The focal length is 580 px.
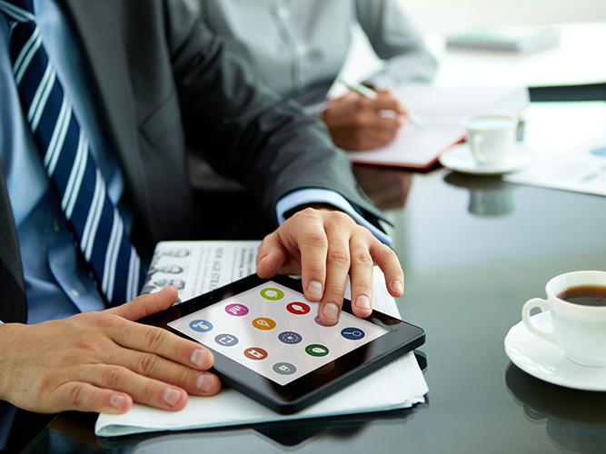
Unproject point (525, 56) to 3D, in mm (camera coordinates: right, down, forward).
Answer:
(643, -492, 1681)

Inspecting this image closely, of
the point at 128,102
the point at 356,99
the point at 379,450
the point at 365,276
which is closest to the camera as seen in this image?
the point at 379,450

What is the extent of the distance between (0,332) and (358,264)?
0.39 meters

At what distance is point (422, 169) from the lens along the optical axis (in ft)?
3.54

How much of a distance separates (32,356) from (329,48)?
1310 mm

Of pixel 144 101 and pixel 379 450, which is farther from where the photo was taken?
pixel 144 101

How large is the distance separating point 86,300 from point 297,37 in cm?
96

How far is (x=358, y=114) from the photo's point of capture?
1.20 m

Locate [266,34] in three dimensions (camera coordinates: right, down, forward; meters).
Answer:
(-0.10, -0.50, 1.51)

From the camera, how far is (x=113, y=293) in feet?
3.05

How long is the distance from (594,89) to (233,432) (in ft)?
4.22

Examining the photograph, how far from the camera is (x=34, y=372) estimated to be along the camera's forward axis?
540 millimetres

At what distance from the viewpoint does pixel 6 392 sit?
55cm

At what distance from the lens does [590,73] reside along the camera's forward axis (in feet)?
4.75

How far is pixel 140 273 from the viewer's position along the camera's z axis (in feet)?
3.37

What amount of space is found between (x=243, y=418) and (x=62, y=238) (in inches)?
23.6

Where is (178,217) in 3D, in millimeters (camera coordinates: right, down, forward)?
(-251, -19, 1155)

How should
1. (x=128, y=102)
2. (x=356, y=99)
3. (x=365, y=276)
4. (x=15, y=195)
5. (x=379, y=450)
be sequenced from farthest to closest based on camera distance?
(x=356, y=99), (x=128, y=102), (x=15, y=195), (x=365, y=276), (x=379, y=450)

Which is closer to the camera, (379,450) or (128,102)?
(379,450)

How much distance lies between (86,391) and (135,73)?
2.43ft

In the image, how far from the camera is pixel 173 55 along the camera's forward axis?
3.89ft

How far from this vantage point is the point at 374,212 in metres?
0.81
